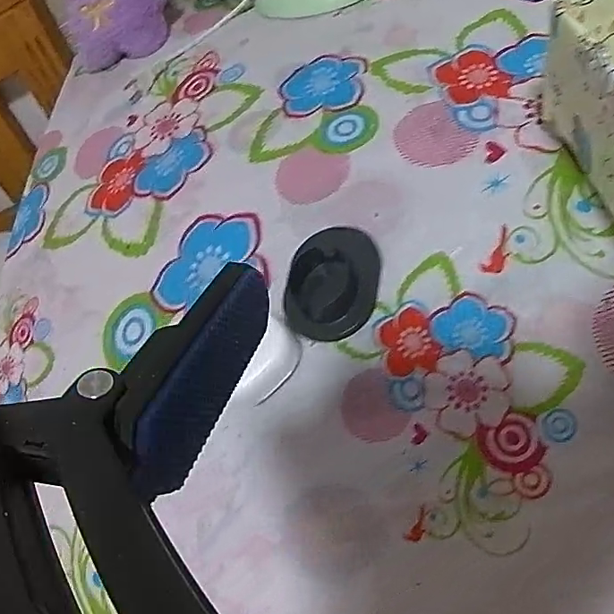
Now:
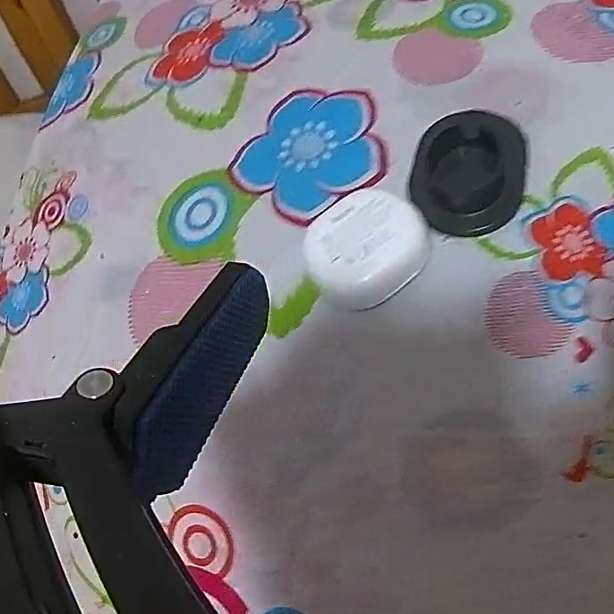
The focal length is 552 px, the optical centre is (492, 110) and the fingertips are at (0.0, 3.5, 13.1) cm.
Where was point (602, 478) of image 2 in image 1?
[435, 539]
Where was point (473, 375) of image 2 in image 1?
[333, 456]
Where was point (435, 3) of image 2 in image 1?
[314, 118]
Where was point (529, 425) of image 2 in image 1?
[375, 495]
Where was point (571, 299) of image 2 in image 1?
[410, 392]
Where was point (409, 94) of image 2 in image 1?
[287, 214]
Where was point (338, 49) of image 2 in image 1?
[234, 174]
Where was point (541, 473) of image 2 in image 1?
[386, 534]
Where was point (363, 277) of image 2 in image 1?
[244, 381]
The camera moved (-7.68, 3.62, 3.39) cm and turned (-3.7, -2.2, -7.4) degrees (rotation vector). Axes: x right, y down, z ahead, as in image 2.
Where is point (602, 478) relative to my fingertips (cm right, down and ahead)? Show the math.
Same point in image 1: (435, 539)
Lens distortion: too large to triangulate
Estimated depth ~ 15.5 cm
Right of the camera ~ 3.8 cm
Down from the camera ~ 12.5 cm
From the fingertips = (right, down, depth) - fingertips = (3.8, 12.5, 15.5) - (0.0, 3.5, 13.1) = (3.8, 9.0, 2.4) cm
Between the fingers? no
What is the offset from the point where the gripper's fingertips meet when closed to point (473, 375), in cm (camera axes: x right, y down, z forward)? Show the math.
Same point in image 1: (333, 456)
Lens distortion: too large to triangulate
Estimated depth ~ 18.8 cm
Right of the camera ~ -0.7 cm
Down from the camera ~ 9.8 cm
From the fingertips = (right, down, depth) - fingertips = (-0.7, 9.8, 18.8) - (0.0, 3.5, 13.1) = (-0.7, 6.3, 5.7) cm
Between the fingers? no
